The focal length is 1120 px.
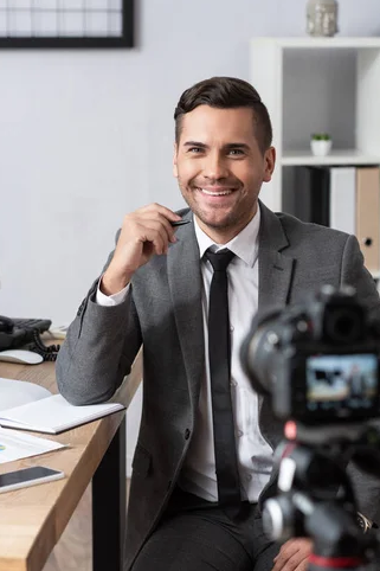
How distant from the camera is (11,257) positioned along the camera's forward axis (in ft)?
12.4

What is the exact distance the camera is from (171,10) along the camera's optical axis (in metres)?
3.71

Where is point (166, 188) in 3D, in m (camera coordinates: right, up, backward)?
(-0.08, 0.33, -3.78)

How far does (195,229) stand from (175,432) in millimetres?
377

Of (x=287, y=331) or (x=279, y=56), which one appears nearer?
(x=287, y=331)

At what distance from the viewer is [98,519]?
2.17 meters

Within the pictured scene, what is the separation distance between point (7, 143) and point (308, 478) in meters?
2.93

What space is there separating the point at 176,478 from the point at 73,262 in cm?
192

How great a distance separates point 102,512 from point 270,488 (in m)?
0.44

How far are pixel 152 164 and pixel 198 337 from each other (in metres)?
1.87

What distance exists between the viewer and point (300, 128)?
3830mm

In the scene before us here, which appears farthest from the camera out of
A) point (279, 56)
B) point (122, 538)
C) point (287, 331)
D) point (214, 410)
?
point (279, 56)

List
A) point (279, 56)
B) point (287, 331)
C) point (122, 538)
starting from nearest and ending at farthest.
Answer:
point (287, 331) < point (122, 538) < point (279, 56)

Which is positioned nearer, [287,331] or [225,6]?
[287,331]

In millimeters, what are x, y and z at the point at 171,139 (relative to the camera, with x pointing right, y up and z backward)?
(-64, 493, -3765)

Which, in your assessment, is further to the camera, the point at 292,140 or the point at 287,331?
the point at 292,140

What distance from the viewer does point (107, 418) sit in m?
1.83

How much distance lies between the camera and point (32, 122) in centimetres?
371

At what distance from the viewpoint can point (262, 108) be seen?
6.69ft

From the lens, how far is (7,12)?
3652 millimetres

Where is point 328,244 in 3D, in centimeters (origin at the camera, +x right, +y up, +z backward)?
(25, 7, -202)

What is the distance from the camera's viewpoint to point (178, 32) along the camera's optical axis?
3.72 metres

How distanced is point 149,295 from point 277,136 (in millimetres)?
1576
